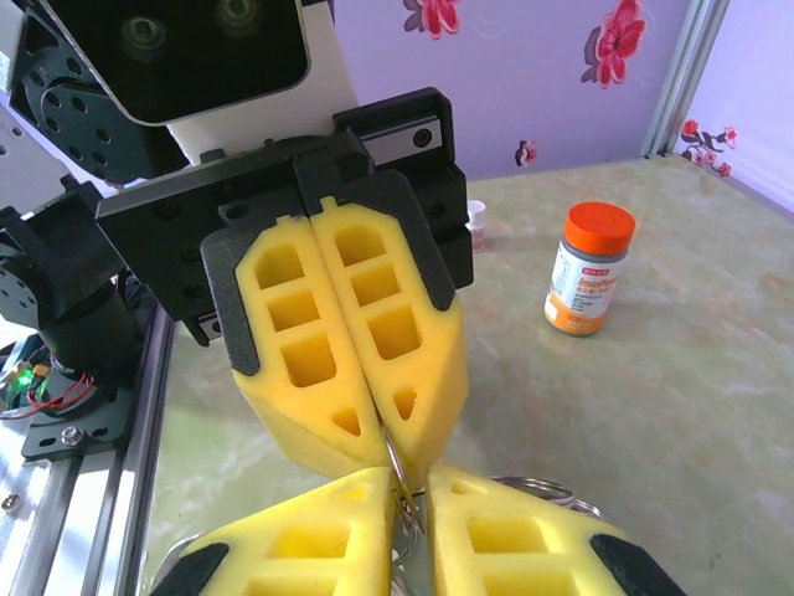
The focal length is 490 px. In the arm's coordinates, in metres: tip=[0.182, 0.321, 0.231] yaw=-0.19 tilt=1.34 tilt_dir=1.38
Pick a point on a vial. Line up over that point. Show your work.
Vial: at (599, 229)
Where the gripper would land: (409, 488)
Gap right in the picture ≈ 0.152 m
Gap up in the picture ≈ 0.271 m
Picture right, in the arm's axes = (cos(yaw), sin(yaw)) = (cos(-0.19), sin(-0.19)) = (0.982, -0.189)
Picture up, in the arm's axes = (-sin(yaw), cos(yaw)) = (0.189, 0.982)
Move = gap right * picture right + gap up * picture up = 0.152 * (0.982, -0.189) + 0.271 * (0.189, 0.982) = (0.200, 0.237) m
New position = tip + move = (0.182, 0.321) + (0.200, 0.237) = (0.382, 0.558) m
Distance to move = sqrt(0.200^2 + 0.237^2) = 0.310 m
Already lined up (within 0.02 m)? 0.310 >= 0.02, so no
